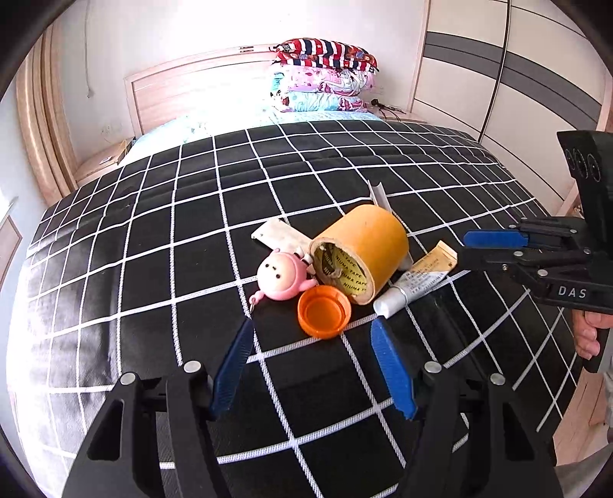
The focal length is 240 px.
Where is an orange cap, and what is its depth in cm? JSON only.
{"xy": [324, 312], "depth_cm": 13.1}
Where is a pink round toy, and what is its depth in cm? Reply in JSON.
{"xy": [282, 276], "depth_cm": 12.9}
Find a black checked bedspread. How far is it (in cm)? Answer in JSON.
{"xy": [153, 238], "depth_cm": 16.6}
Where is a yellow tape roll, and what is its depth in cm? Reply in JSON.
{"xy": [360, 255], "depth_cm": 11.3}
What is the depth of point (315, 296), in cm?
13.3
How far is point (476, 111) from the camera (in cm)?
119.3
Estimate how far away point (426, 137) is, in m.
0.339
